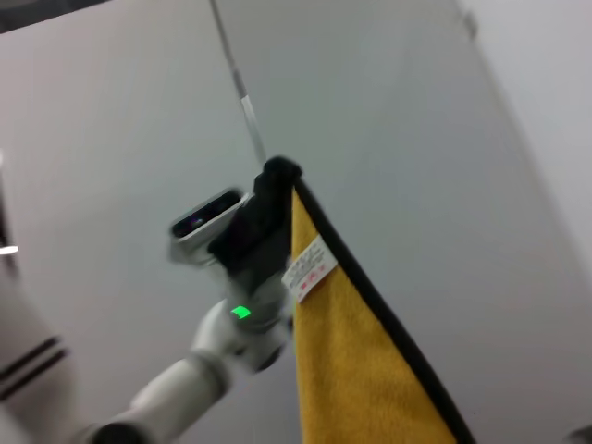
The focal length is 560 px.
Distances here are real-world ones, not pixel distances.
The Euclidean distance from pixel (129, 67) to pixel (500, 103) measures 597 mm.
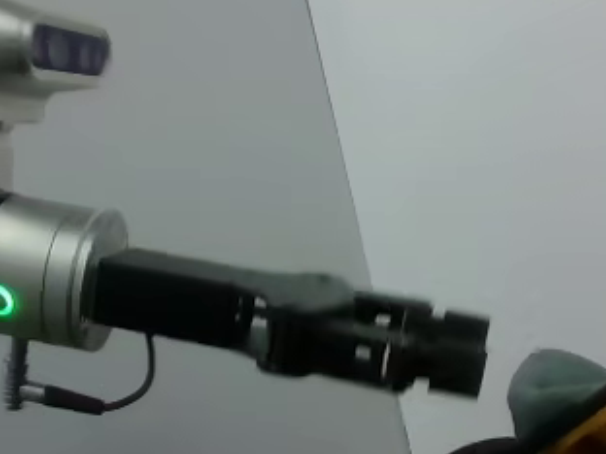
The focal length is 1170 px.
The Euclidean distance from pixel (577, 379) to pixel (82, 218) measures 233 mm.
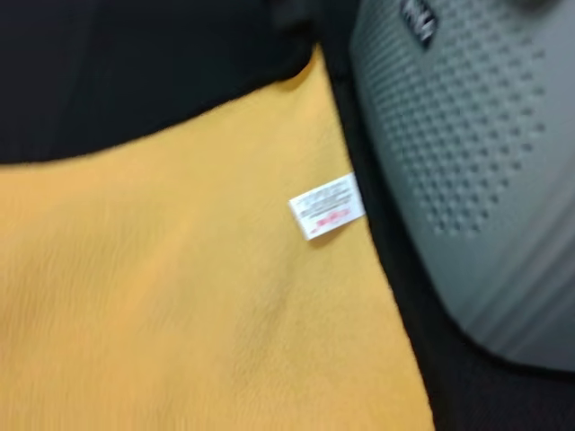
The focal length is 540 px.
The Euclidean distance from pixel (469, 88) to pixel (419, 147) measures 48 mm.
